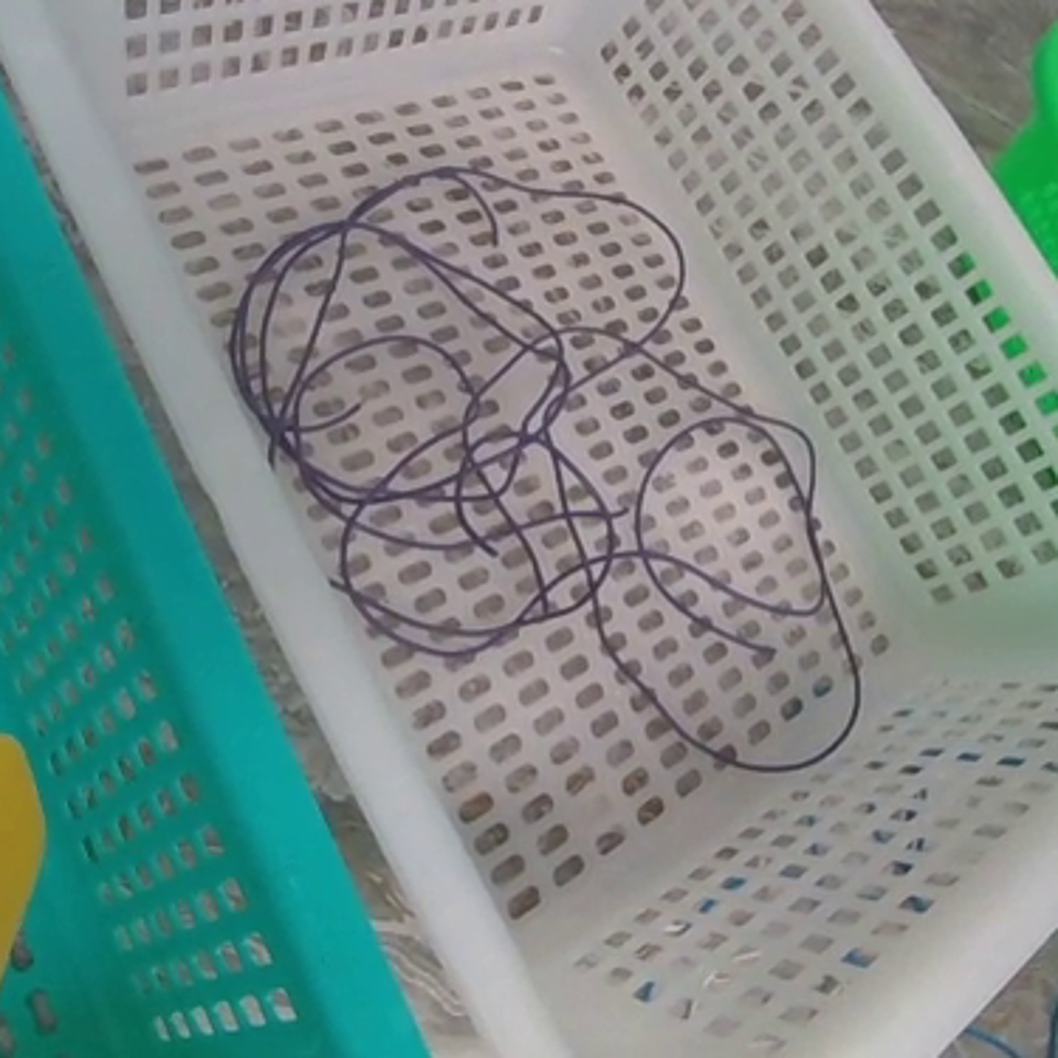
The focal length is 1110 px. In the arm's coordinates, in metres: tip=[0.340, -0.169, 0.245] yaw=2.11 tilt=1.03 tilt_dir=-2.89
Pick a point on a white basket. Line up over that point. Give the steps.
White basket: at (1008, 466)
Going straight down, the gripper lands at: (287, 901)
Error right in the image ≈ 0.224 m
Error up in the image ≈ 0.141 m
Image right, in the arm's axes = (cos(yaw), sin(yaw)) = (cos(2.11), sin(2.11)) = (-0.513, 0.858)
Image up, in the arm's axes = (-sin(yaw), cos(yaw)) = (-0.858, -0.513)
Move = error right × image right + error up × image up = 0.224 × (-0.513, 0.858) + 0.141 × (-0.858, -0.513) = (-0.236, 0.120) m
Goal = tip + move = (0.340, -0.169) + (-0.236, 0.120) = (0.104, -0.049) m
Length of the move = √((-0.236)² + 0.120²) = 0.265 m
Lined up to begin with (within 0.02 m)? 0.265 ≥ 0.02, so no
